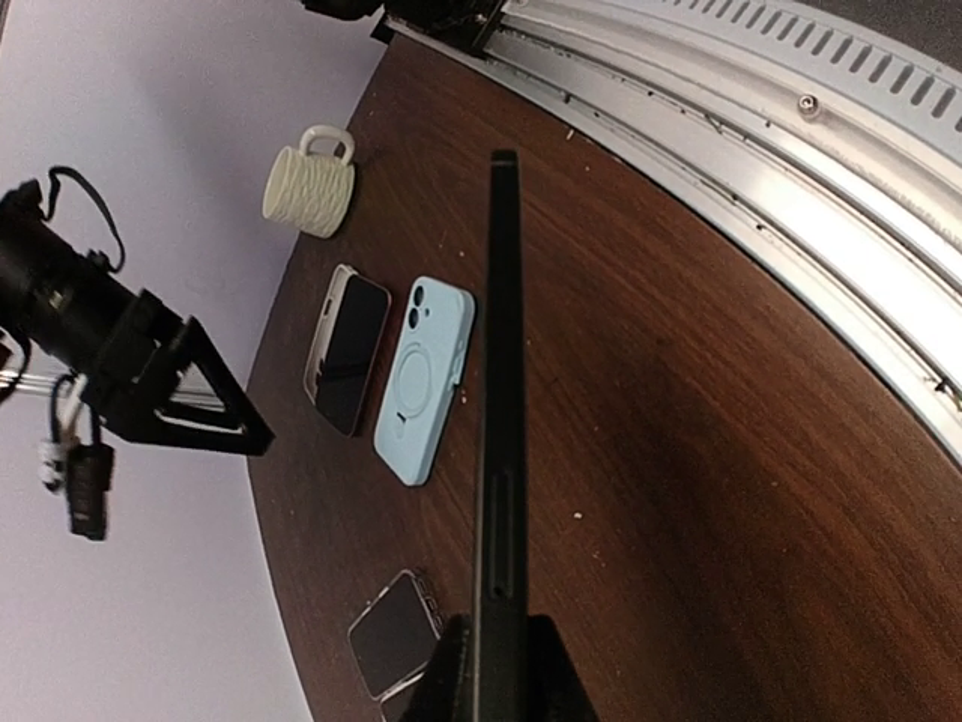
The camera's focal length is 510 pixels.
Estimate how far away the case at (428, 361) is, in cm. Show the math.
Actual span ~ 15.1 cm
Opposite edges: (399, 478), (448, 284)
Span in pixels = sqrt((448 - 399)**2 + (478 - 284)**2) = 200 px
Distance from the camera = focal length * actual span / span in pixels = 510 * 15.1 / 200 = 38.5 cm
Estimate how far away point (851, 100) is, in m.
0.160
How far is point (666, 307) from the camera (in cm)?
23.4
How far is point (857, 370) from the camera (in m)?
0.162
